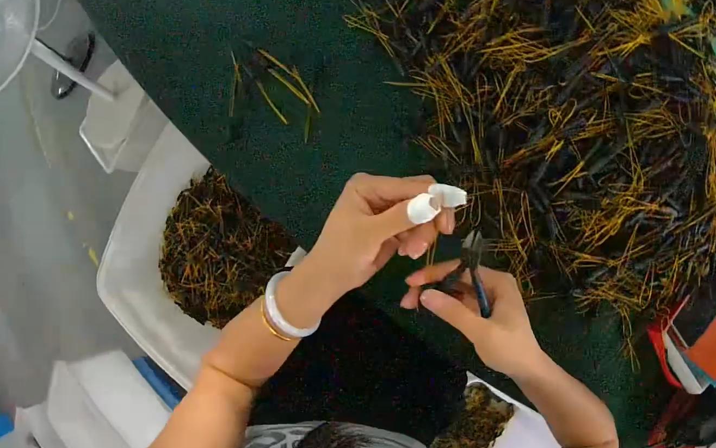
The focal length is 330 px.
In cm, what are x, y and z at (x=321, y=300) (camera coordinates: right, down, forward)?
(-3.3, 6.7, 28.8)

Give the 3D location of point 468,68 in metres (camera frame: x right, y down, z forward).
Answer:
(0.126, -0.185, 0.349)

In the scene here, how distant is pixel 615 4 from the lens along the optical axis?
216 millimetres

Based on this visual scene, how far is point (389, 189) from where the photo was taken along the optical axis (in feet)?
0.816

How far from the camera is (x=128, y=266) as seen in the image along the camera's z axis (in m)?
0.814

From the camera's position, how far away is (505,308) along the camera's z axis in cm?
24.6

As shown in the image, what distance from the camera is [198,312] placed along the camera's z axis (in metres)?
1.028

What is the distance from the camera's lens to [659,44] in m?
0.191

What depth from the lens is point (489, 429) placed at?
3.183ft

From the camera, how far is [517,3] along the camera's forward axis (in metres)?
0.276

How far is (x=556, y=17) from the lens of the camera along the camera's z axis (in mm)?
245
